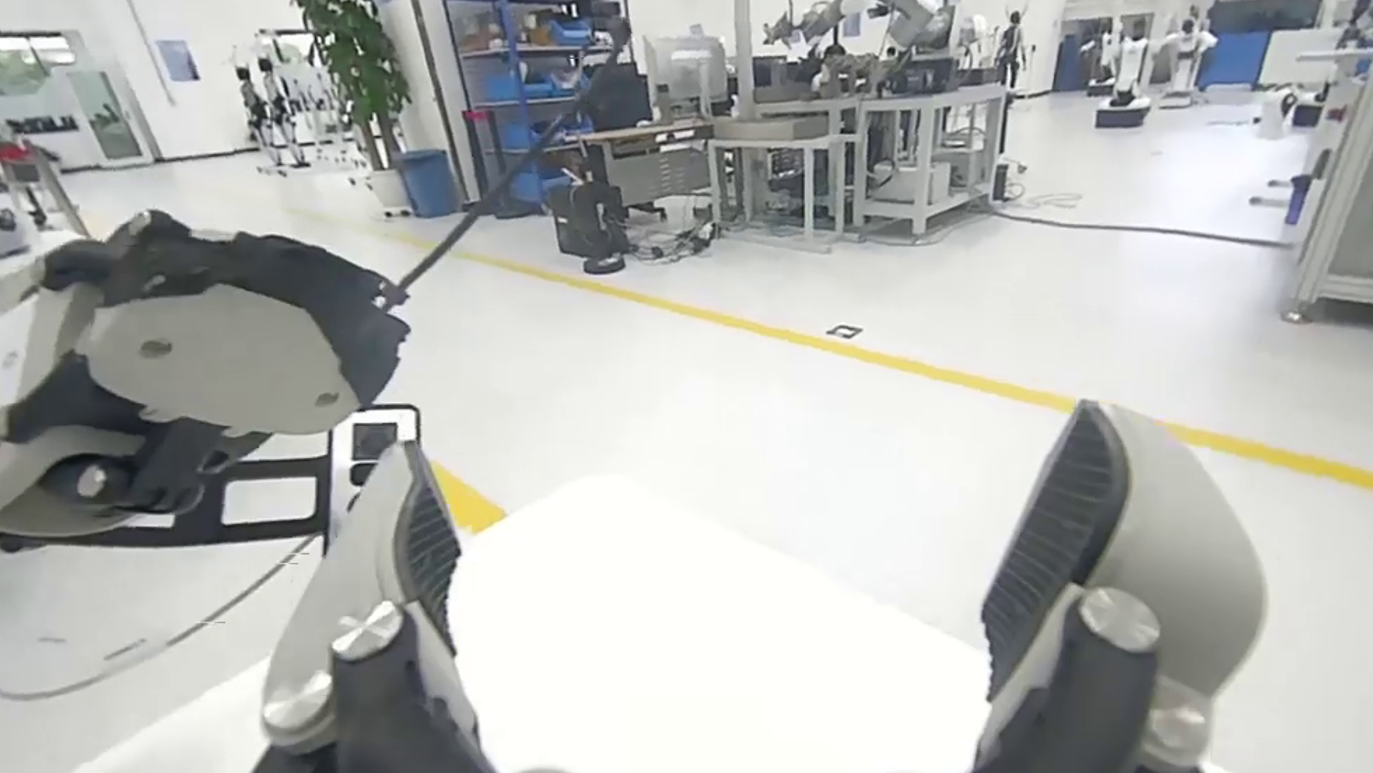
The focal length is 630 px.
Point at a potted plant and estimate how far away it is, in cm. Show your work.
Location: (353, 45)
Endpoints: (328, 72), (391, 42)
Apparent size = sqrt((391 - 328)^2 + (72 - 42)^2) = 70 px
Real size ≈ 49.6 cm
Distance from the camera = focal length * real size / apparent size = 630 * 49.6 / 70 = 446.4 cm
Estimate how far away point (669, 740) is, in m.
0.38
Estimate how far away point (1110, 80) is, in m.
5.83
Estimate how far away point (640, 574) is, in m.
0.51
